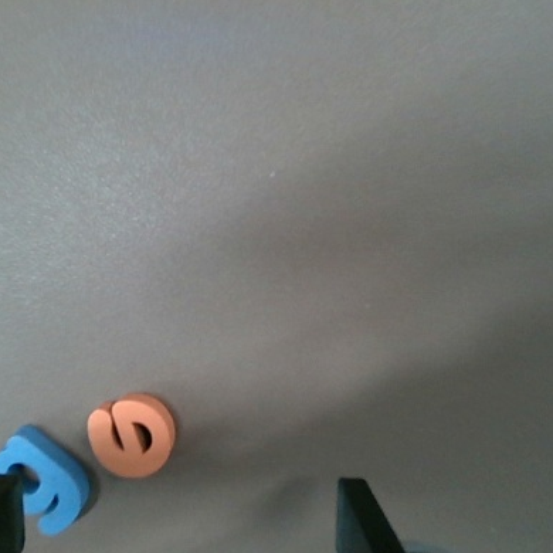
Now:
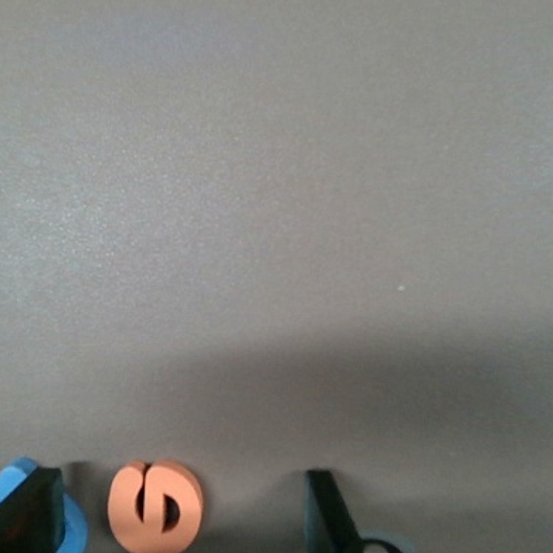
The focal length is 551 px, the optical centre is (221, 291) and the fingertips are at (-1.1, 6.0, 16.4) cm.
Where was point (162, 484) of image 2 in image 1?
[129, 415]
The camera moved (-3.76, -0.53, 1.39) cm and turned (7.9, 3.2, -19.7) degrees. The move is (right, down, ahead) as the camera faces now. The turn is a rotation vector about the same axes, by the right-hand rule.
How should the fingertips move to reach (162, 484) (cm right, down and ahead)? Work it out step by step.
Same point in image 1: (129, 415)
Lens distortion: small
With the camera's turn undone = (129, 415) rotated by (-7.9, -3.2, 19.7) degrees = (42, 452)
Shift in x = 42 − 162 = -120 px
Pixels from centre = 42 − 221 = -179 px
Depth = (focal length × move right − pixels from centre × move ahead) / shift = (551 × (-3.76) − (-179) × 1.39) / (-120) = (-2071.76 − (-248.81)) / (-120) = -1822.95 / (-120) = 15.2 cm
Right of the camera = (x − centre x) × depth / focal length = (162 − 221) × 15.2 / 551 = -1.6 cm
Down from the camera = (y − centre y) × depth / focal length = (484 − 291) × 15.2 / 551 = 5.3 cm
From the fingertips = (right, down, depth) − fingertips = (-1.6, 5.3, 15.2) − (-1.1, 6.0, 16.4) = (-0.5, -0.7, -1.2) cm
Between the fingers? yes
